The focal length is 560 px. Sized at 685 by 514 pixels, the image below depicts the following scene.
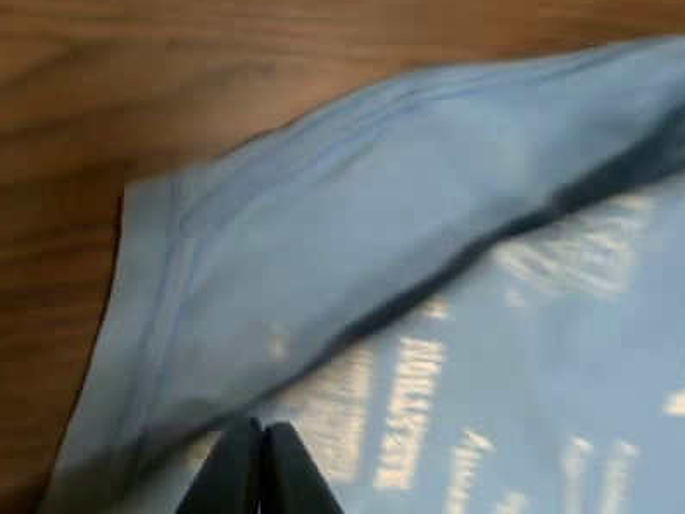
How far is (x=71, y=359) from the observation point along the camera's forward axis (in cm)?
15.3

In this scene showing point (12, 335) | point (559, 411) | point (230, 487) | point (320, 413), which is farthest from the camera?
point (559, 411)

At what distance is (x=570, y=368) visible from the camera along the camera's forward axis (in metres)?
0.202

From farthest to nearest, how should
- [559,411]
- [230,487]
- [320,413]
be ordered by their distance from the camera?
[559,411] > [320,413] > [230,487]

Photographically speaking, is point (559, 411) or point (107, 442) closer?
point (107, 442)

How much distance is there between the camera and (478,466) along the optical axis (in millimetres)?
196

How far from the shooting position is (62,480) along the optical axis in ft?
0.508

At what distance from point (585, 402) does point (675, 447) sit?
4.3cm

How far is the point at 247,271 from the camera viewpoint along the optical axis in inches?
6.54

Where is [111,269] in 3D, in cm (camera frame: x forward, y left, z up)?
(15.4, 6.7, -0.4)

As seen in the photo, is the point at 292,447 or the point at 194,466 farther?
the point at 194,466

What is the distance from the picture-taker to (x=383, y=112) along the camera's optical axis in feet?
0.573

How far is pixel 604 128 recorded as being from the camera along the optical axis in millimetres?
199

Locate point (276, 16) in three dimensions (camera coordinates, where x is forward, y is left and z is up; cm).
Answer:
(16.2, 2.0, 7.1)

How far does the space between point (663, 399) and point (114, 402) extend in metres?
0.189

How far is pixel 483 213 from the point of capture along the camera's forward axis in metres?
0.189

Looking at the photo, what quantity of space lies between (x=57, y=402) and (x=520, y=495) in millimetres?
155

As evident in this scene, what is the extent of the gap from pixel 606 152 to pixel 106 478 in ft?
0.628

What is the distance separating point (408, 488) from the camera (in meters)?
0.188

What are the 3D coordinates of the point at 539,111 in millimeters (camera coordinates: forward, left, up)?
(191, -63, 47)

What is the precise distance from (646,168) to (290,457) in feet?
0.581

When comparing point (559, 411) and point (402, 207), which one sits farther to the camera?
point (559, 411)
